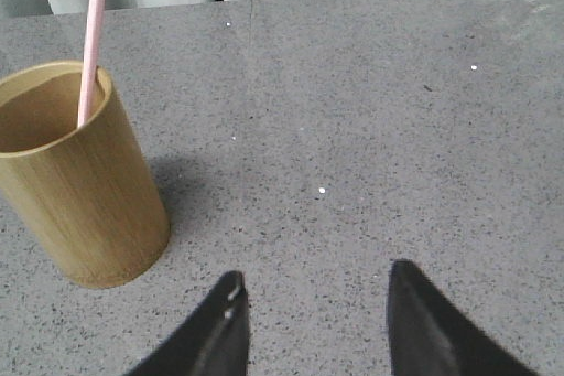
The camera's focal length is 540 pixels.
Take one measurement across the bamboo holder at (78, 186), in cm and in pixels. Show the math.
Actual size ~ 14.5 cm
Opposite edges: (12, 74), (149, 264)
Apparent size = sqrt((149 - 12)**2 + (264 - 74)**2) = 234 px
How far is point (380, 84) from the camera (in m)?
0.504
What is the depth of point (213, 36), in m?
0.578
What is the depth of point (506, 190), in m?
0.405
